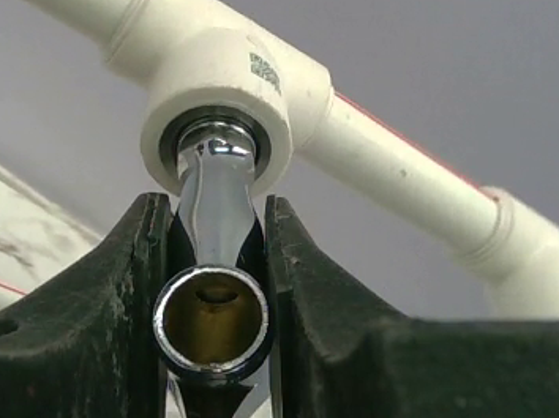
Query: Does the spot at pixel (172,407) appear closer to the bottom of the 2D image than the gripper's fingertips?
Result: Yep.
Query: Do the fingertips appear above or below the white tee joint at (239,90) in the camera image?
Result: Below.
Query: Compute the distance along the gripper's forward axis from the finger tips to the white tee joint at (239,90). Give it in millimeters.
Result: About 15 millimeters.
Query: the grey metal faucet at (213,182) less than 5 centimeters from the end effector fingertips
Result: Yep.
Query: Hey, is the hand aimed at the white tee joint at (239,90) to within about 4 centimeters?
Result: Yep.
